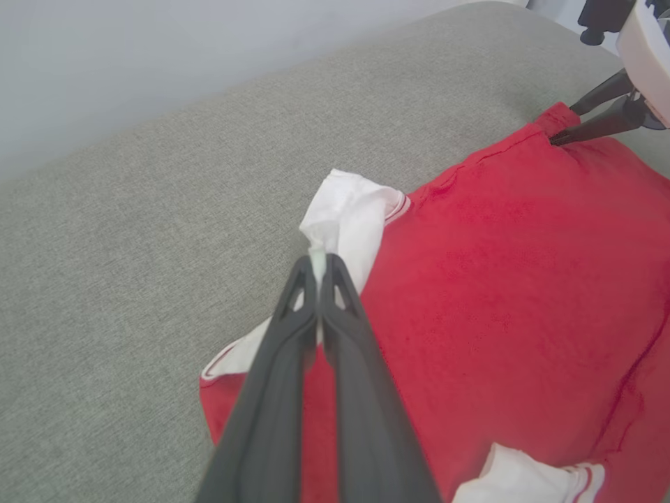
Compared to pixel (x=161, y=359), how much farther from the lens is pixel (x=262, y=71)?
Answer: My estimate is 34.2 centimetres.
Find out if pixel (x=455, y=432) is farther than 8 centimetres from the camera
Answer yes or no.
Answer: yes
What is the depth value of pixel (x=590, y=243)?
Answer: 27.0 centimetres or so.
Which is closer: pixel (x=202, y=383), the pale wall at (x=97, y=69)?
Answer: Pixel (x=202, y=383) is closer.
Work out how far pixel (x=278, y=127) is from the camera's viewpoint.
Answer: The depth is 31.2 centimetres.
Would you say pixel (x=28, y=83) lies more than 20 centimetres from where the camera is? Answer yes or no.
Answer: yes
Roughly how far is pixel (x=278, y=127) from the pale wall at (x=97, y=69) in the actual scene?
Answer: About 27.2 centimetres.
